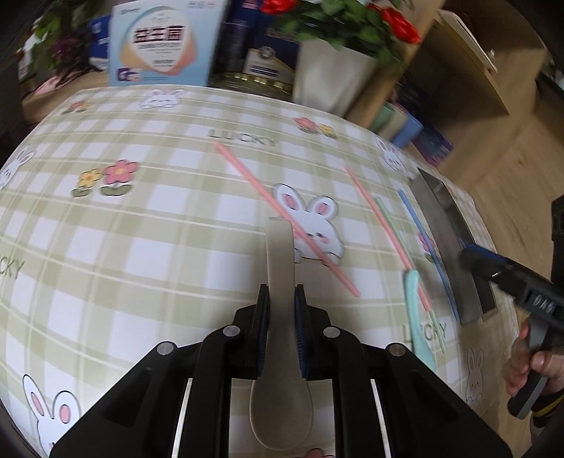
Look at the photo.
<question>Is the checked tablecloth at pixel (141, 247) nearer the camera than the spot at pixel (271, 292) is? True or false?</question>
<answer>false</answer>
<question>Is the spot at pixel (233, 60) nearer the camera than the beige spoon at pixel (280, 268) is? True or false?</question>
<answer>false</answer>
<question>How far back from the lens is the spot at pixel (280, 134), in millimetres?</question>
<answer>around 293 millimetres</answer>
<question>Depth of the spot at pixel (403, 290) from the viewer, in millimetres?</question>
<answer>around 204 millimetres</answer>
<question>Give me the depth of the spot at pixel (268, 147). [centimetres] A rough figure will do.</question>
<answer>around 27 centimetres</answer>
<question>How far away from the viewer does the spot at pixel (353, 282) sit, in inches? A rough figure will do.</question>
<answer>around 8 inches</answer>
